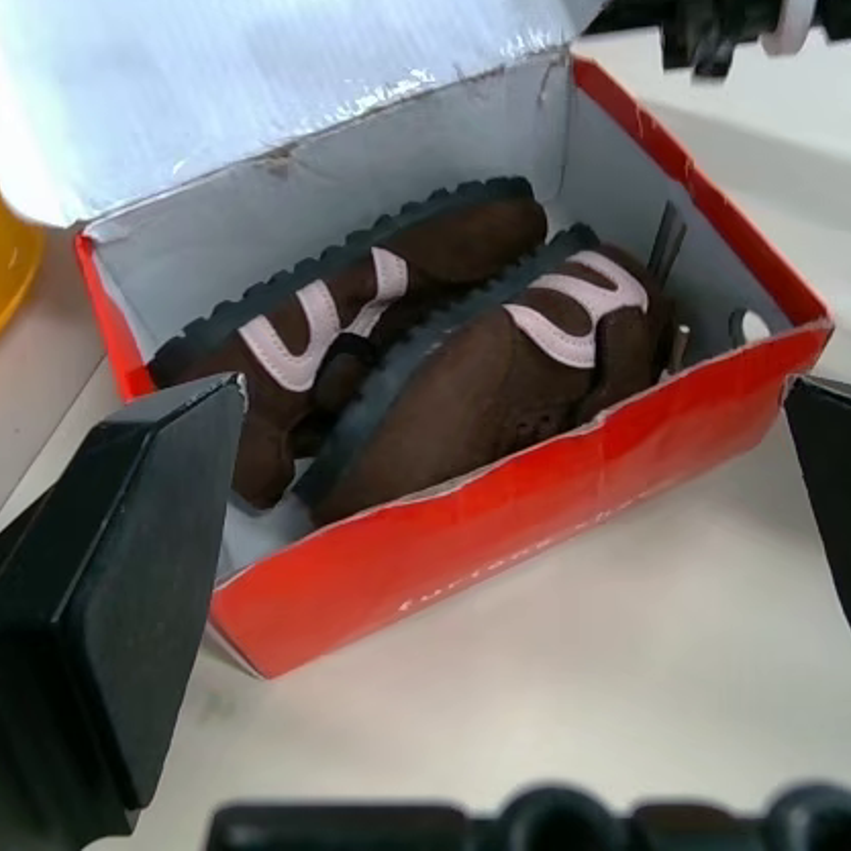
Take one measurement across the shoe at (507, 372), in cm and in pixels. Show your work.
Real span: about 14.5 cm
Endpoints: (306, 501), (652, 280)
Span in the image = sqrt((652 - 306)^2 + (501 - 280)^2) = 411 px
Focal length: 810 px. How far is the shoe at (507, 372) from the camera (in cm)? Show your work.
Depth = focal length * real span / span in the image = 810 * 14.5 / 411 = 28.6 cm
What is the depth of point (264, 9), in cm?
29.5
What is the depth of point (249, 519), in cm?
29.1
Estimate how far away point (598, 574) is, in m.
0.291
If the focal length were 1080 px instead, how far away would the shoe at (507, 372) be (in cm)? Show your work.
Depth = focal length * real span / span in the image = 1080 * 14.5 / 411 = 38.1 cm
